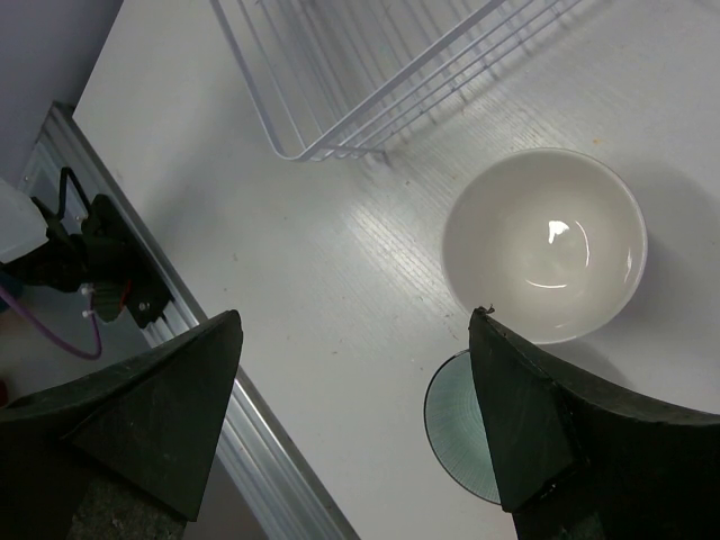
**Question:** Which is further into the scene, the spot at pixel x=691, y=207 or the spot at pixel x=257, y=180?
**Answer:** The spot at pixel x=257, y=180.

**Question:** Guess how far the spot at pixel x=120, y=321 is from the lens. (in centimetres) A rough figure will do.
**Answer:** Roughly 62 cm.

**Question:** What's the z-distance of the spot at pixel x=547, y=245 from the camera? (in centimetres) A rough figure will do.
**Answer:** Roughly 33 cm.

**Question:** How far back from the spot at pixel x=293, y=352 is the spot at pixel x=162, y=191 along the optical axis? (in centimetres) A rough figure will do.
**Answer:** Roughly 10 cm.

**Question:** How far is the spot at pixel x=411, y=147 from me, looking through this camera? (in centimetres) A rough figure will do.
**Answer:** Roughly 40 cm.

